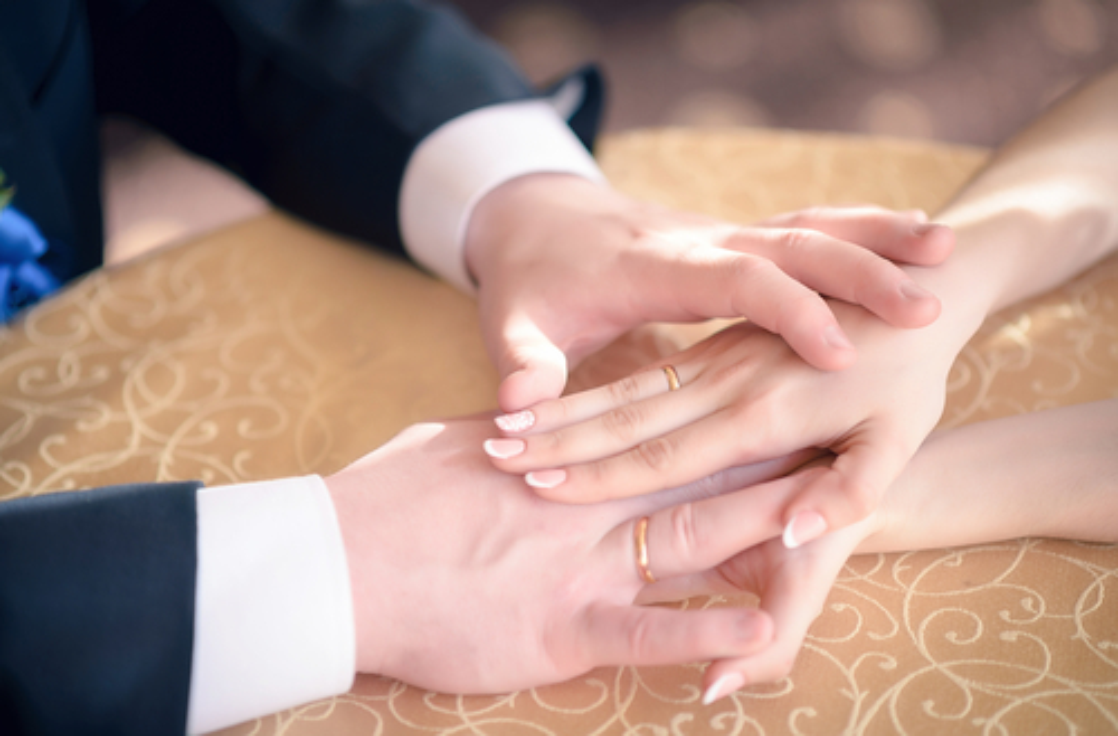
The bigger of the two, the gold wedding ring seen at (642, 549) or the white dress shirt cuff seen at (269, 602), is the white dress shirt cuff.
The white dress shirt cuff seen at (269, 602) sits 39.9 cm from the camera.
